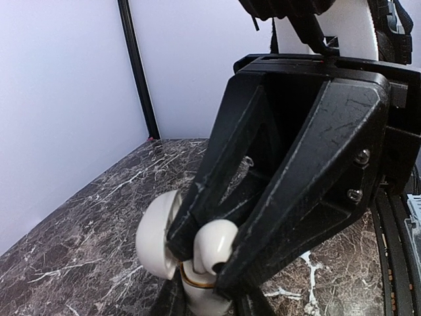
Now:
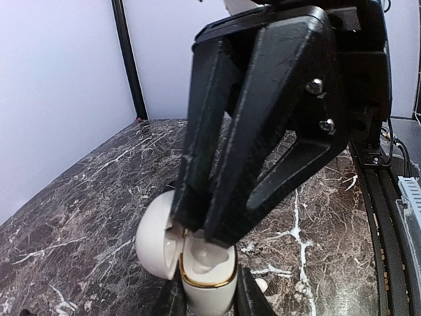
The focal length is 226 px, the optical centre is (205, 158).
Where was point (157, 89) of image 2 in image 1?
[169, 109]
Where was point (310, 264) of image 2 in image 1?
[319, 287]
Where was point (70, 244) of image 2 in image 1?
[85, 265]
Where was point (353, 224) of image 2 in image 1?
[362, 245]
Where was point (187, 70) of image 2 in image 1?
[198, 90]
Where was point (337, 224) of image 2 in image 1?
[346, 246]
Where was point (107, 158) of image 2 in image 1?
[121, 179]
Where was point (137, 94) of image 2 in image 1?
[149, 114]
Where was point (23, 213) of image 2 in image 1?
[38, 232]
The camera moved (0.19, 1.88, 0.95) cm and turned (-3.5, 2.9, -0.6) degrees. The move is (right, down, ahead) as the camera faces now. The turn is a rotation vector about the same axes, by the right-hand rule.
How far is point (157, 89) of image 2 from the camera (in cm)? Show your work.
Same point in image 1: (169, 109)
Lens distortion: small
With the camera's turn undone = (169, 109) rotated by (3.5, -2.9, 0.6) degrees = (157, 93)
Parallax in y = 93 - 89 = 4 px, too small to triangulate
Estimated depth: about 82.8 cm
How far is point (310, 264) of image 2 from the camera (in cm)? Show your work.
Same point in image 1: (319, 287)
Lens distortion: too large to triangulate
Estimated depth: about 23.1 cm
